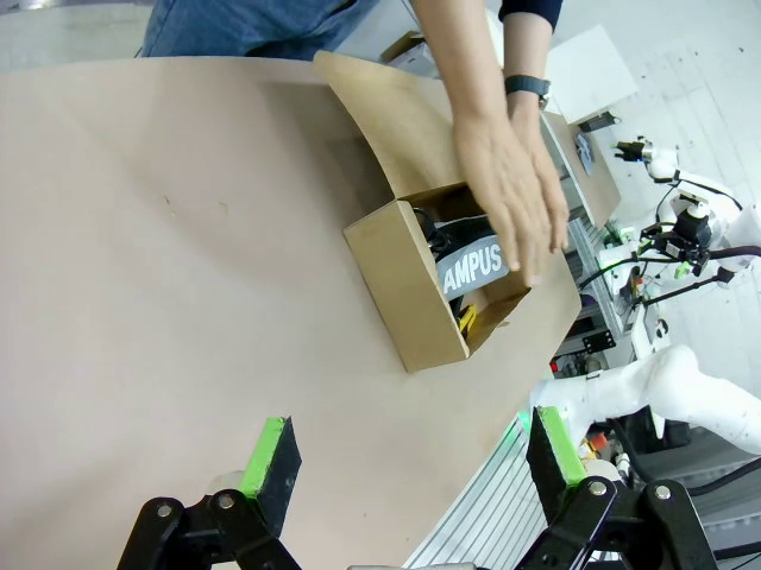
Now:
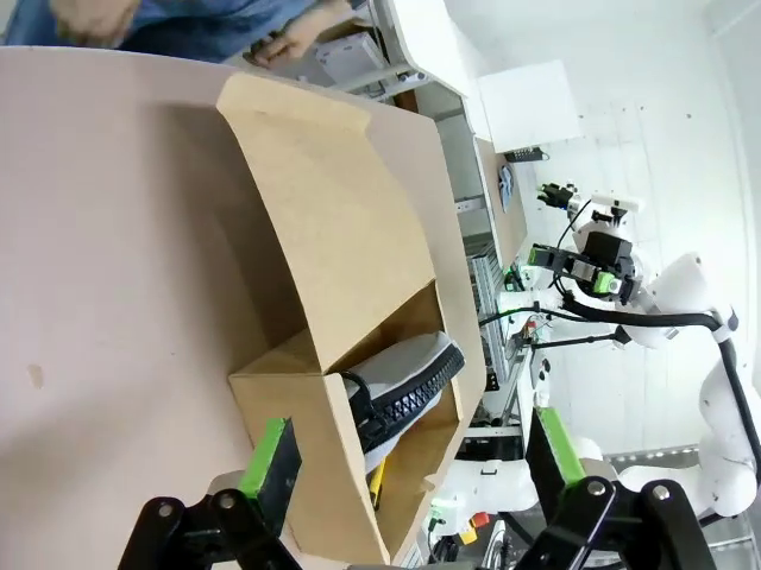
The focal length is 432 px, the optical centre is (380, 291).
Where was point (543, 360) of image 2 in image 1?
[659, 319]
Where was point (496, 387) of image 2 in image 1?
[613, 344]
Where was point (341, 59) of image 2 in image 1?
[408, 68]
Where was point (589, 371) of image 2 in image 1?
[708, 327]
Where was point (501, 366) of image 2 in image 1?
[613, 322]
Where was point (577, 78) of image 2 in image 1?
[629, 41]
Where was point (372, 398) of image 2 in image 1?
[437, 227]
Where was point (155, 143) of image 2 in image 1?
[277, 104]
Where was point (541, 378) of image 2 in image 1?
[659, 335]
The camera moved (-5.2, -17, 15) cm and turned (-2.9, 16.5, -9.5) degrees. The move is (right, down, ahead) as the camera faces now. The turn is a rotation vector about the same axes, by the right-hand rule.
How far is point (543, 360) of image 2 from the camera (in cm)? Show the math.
In image 1: (659, 319)
Lens distortion: too large to triangulate
Depth ≈ 264.9 cm
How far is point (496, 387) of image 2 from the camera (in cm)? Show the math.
In image 1: (613, 344)
Lens distortion: too large to triangulate
Depth ≈ 194.1 cm
